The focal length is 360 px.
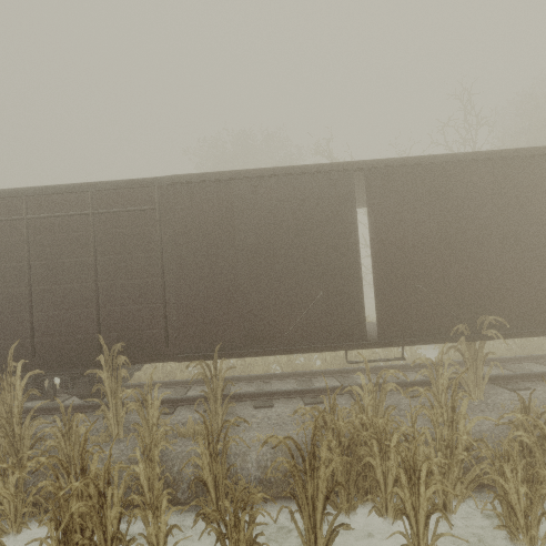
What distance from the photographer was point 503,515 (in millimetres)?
4328

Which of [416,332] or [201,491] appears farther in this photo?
[416,332]

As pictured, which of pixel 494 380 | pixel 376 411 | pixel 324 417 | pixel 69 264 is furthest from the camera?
pixel 494 380

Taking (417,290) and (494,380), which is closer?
(417,290)

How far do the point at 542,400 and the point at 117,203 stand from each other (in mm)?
9059

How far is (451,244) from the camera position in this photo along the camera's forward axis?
7152 mm

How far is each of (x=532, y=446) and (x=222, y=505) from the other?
4.02 metres

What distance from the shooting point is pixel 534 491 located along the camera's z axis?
4136 mm

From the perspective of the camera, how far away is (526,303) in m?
7.17

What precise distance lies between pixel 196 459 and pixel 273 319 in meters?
3.00

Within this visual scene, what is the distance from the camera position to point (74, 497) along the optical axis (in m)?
3.86

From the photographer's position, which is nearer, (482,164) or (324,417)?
(324,417)

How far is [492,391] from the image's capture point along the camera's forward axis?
24.4 feet

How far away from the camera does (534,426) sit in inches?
209

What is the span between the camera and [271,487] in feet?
17.6

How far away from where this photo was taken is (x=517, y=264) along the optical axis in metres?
7.21

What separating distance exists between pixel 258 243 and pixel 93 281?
3348 millimetres

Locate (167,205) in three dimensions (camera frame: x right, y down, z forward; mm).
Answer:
(-2130, -1336, 7011)

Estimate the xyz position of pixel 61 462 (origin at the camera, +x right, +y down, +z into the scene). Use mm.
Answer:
(-2422, 2163, 3896)

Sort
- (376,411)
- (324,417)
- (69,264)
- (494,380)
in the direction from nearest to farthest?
(324,417)
(376,411)
(69,264)
(494,380)

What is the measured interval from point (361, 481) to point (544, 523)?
242cm

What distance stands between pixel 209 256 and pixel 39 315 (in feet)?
11.7

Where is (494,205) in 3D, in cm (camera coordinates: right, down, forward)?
(433, -131, 725)
